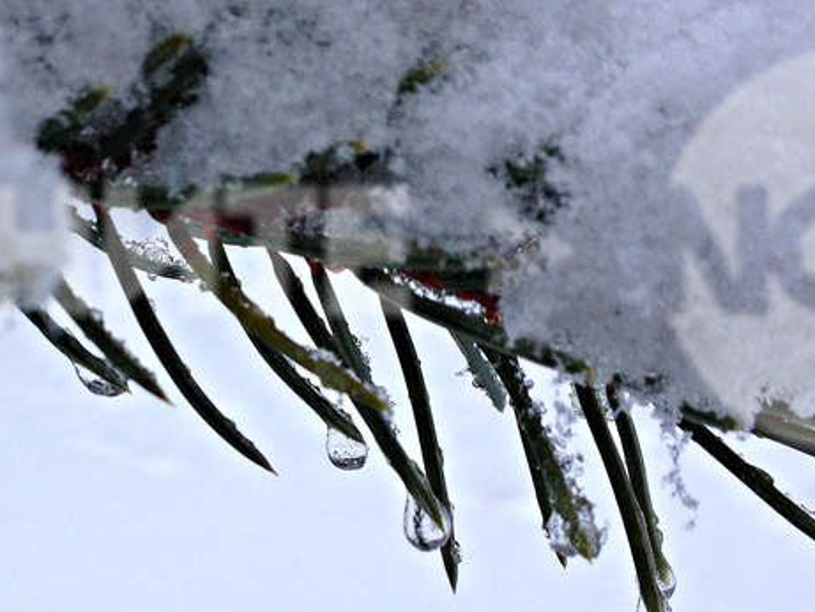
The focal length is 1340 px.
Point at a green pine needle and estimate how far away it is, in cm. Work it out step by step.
Pixel: (425, 425)
Edge pixels: (389, 301), (457, 588)
Span in the image = sqrt((457 - 389)^2 + (588 - 301)^2) = 295 px
Real span ≈ 2.0 cm
Distance from the camera = focal length * real span / span in the image = 1340 * 2.0 / 295 = 9.1 cm
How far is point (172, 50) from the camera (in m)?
0.07
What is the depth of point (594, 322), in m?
0.07
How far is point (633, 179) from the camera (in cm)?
7.3
